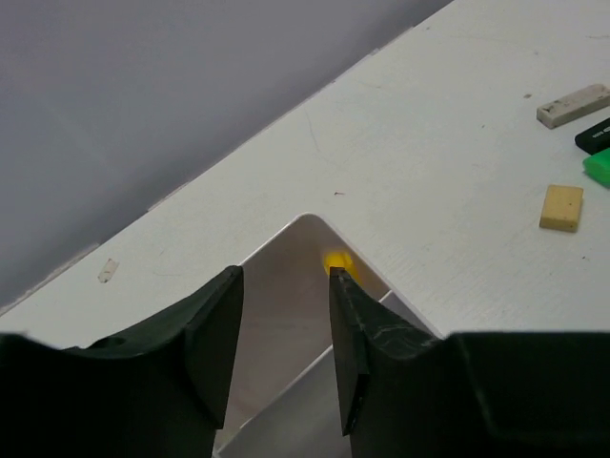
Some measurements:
<question>Do I correct left or right to get aligned with the grey eraser near (579, 104)?</question>
<answer>right</answer>
<question>How far does the arm still need to advance before the fingertips are even with the grey eraser near (579, 104), in meters? A rough figure will do.</question>
<answer>0.21 m</answer>
